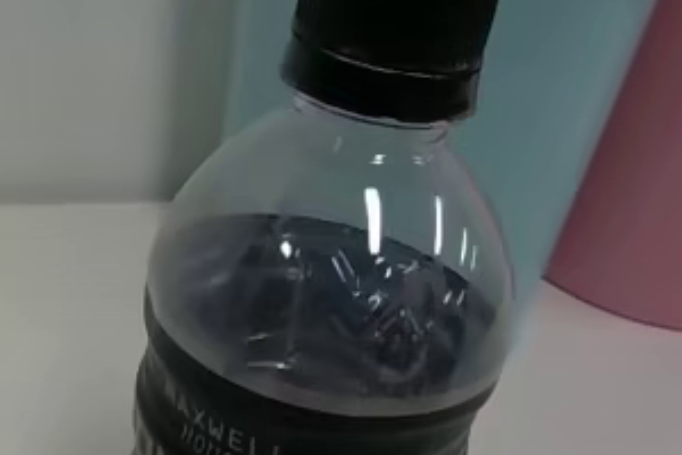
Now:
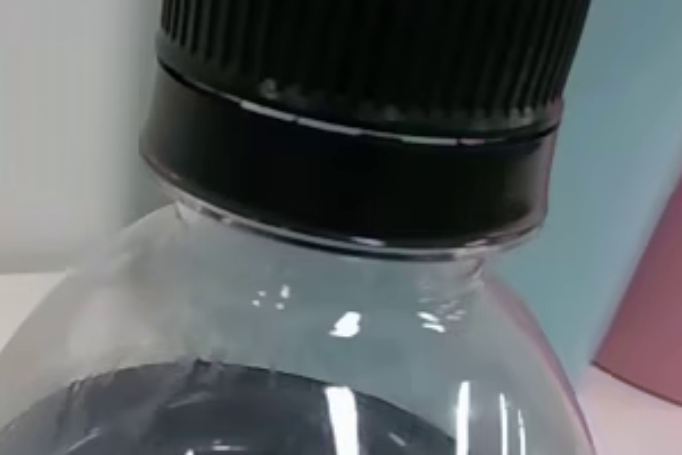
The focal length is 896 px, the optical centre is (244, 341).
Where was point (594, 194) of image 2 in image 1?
[528, 119]
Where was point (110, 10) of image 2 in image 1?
out of view
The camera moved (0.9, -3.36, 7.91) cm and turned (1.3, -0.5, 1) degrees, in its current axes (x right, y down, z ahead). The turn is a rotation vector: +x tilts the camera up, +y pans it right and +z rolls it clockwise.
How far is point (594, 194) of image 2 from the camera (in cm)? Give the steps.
In image 1: (528, 119)
Lens distortion: small
With the camera's turn undone = (528, 119) rotated by (-1.3, 0.5, -1) degrees = (531, 135)
Shift in x = 531 - 594 = -63 px
Pixels from centre = 531 - 244 = 287 px
Depth = (focal length * move right - pixels from centre * move ahead) / shift = (896 * 0.9 - 287 * 7.91) / (-63) = (806.4 - 2270.17) / (-63) = -1463.77 / (-63) = 23.2 cm
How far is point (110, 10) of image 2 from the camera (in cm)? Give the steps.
In image 1: out of view, so can't triangulate
Depth ~ 32.9 cm
